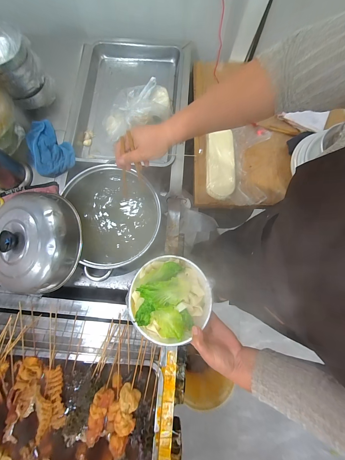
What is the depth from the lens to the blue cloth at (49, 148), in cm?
61.5
